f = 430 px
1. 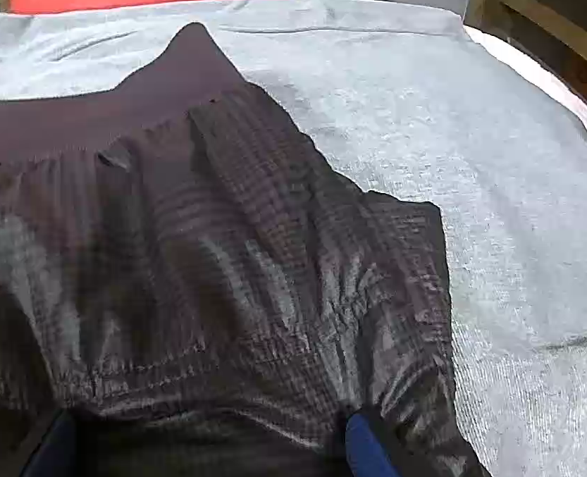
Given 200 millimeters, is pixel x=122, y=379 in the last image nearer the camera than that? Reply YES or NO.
YES
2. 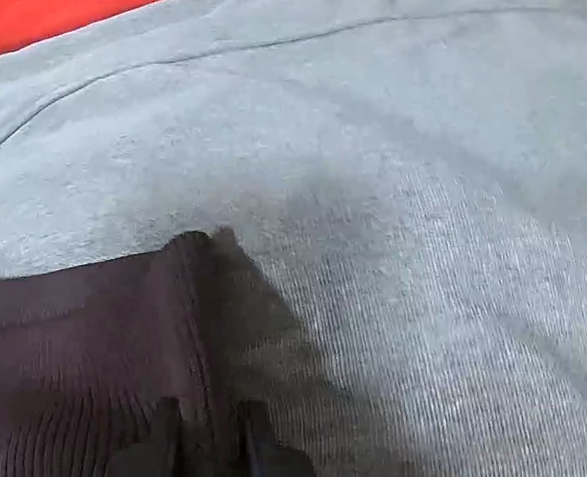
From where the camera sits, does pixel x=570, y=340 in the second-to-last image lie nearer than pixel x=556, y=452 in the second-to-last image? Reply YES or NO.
NO
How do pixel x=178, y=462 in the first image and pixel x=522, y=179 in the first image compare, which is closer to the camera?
pixel x=178, y=462 in the first image
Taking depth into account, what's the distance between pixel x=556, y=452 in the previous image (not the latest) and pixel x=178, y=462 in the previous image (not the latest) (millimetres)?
140
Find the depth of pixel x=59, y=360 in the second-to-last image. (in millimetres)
102
